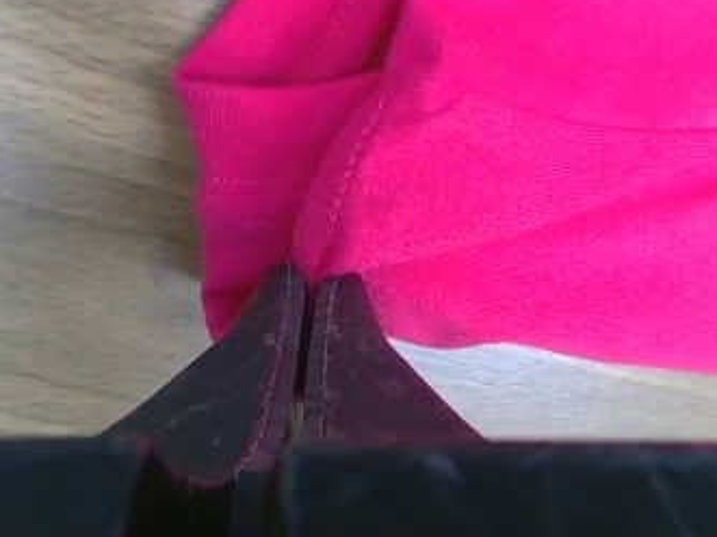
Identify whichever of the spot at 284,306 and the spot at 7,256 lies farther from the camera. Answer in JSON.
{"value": "spot at 7,256"}
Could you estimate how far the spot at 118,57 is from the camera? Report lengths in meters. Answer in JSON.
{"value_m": 0.148}
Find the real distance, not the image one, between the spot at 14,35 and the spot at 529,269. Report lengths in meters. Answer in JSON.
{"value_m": 0.107}
